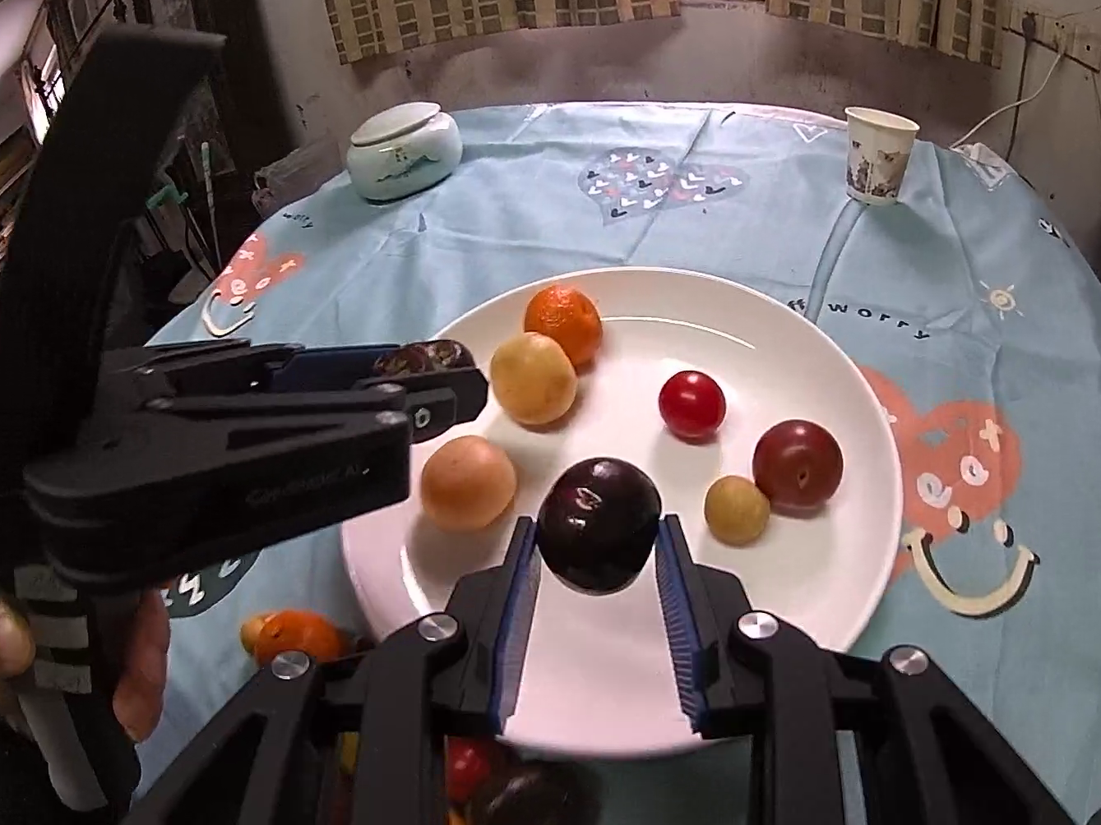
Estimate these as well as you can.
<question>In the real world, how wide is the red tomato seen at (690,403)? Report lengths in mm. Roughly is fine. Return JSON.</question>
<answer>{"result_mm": 32}</answer>
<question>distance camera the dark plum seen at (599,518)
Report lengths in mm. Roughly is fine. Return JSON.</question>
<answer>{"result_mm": 107}</answer>
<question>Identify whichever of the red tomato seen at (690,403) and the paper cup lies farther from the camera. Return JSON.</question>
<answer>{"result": "paper cup"}</answer>
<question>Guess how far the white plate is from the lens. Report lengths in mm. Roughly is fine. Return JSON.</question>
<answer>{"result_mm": 178}</answer>
